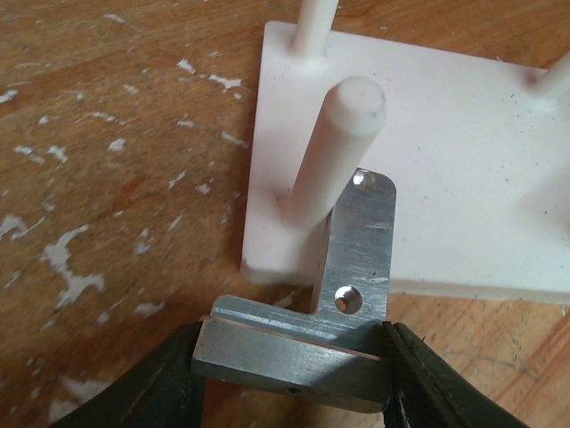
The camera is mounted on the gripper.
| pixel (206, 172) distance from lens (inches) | 5.5 |
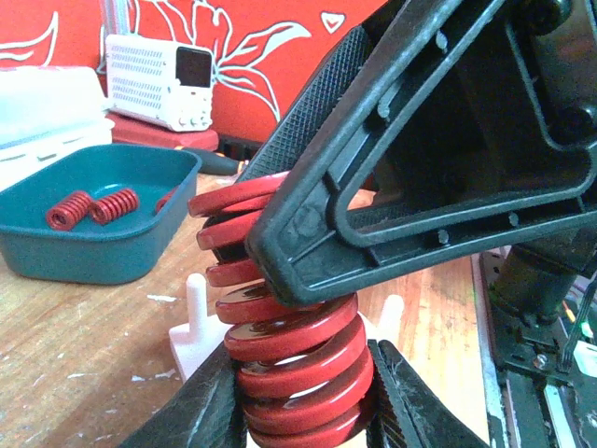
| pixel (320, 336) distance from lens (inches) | 2.8 |
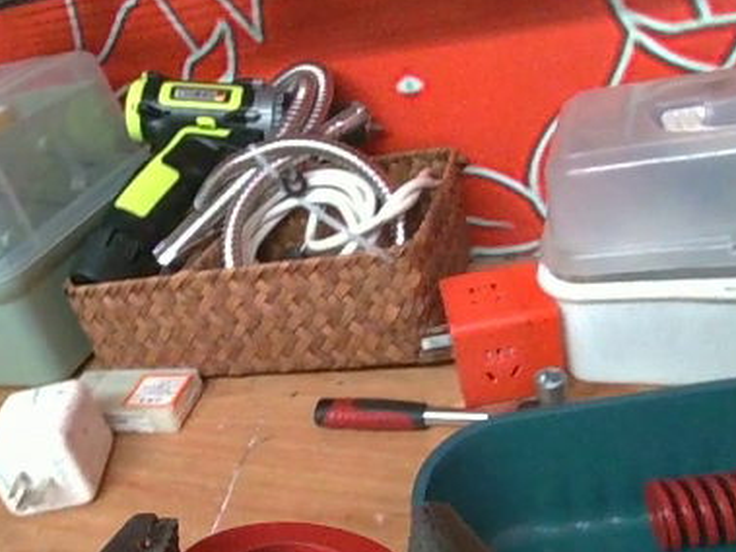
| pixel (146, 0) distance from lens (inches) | 24.6 |
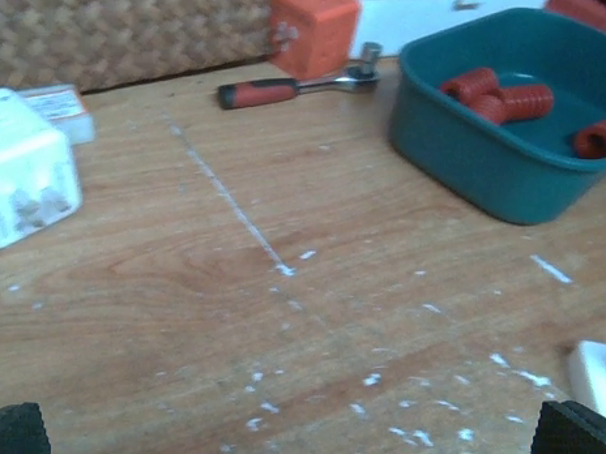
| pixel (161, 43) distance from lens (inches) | 14.9 |
